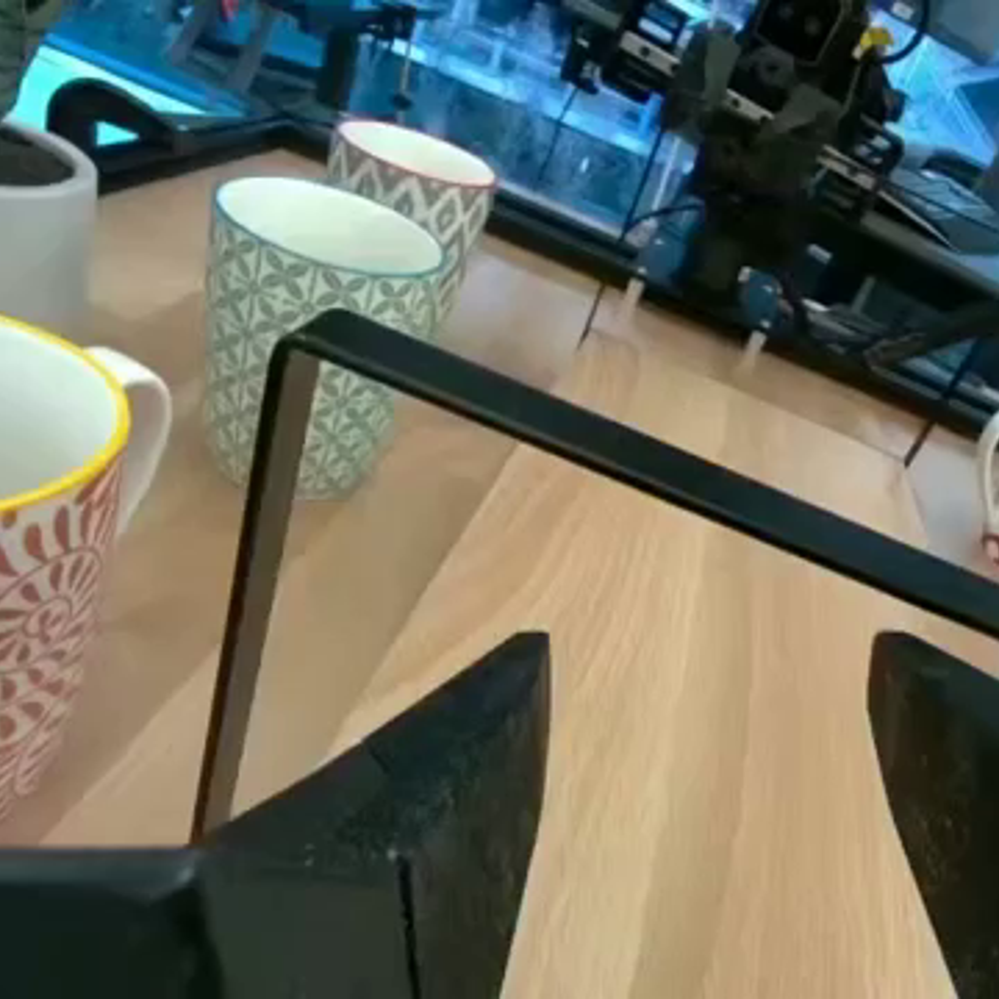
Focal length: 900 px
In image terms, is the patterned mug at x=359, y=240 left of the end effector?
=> yes
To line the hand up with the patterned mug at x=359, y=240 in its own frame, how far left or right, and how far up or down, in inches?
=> left by 4.6; up by 1.4
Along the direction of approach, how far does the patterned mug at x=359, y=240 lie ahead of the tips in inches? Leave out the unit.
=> 10.8
